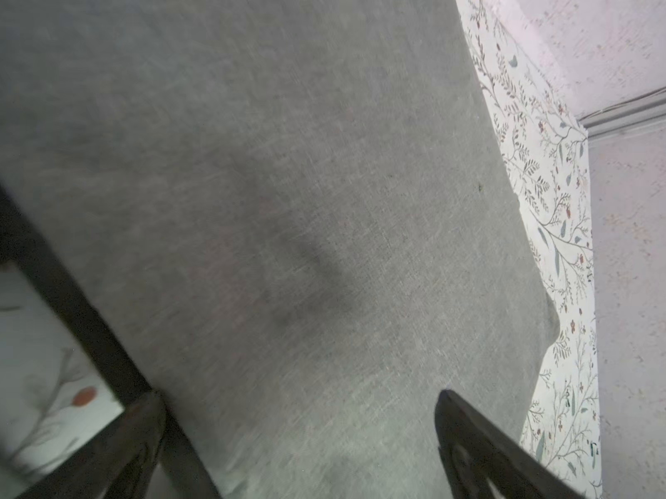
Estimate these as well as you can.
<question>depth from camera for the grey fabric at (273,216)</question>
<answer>10.8 cm.</answer>
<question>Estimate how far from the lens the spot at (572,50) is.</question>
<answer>It's roughly 41.8 cm from the lens.</answer>
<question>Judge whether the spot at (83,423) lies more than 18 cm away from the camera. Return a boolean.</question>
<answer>false</answer>
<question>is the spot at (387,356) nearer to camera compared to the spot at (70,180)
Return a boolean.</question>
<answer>false</answer>
